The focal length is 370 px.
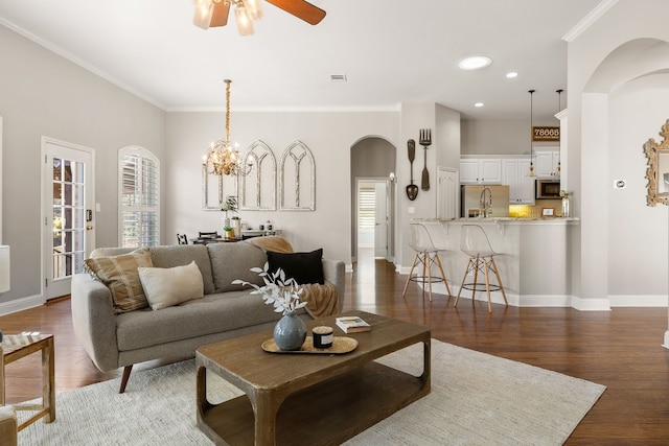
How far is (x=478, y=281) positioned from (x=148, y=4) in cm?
487

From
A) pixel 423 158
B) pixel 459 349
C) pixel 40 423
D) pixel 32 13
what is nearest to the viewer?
pixel 40 423

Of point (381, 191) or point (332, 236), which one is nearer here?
point (332, 236)

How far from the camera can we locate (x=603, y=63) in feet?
12.4

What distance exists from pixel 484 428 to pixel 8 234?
16.4 ft

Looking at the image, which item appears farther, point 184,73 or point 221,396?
point 184,73

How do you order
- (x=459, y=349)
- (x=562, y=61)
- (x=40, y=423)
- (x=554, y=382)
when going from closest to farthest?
(x=40, y=423), (x=554, y=382), (x=459, y=349), (x=562, y=61)

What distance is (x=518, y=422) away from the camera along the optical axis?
1889mm

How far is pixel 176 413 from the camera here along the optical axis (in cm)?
197

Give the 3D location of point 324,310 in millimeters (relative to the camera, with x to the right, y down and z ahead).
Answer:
(-83, 737, 3066)

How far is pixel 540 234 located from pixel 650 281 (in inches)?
54.6

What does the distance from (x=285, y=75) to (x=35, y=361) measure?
14.8 ft

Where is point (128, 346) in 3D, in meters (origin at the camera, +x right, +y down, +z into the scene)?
(-1.24, 0.74, 2.20)

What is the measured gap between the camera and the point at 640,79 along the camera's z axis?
13.6 feet

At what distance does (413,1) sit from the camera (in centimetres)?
357

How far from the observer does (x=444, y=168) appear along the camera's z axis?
23.2ft

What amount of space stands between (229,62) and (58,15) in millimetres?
1881

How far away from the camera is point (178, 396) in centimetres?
216

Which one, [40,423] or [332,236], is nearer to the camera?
[40,423]

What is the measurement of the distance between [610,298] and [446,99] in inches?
160

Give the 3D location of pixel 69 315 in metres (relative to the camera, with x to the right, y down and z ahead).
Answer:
(-2.88, 1.01, 3.98)

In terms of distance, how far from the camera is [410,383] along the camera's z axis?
83.9 inches

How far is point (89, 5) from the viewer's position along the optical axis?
3676 mm
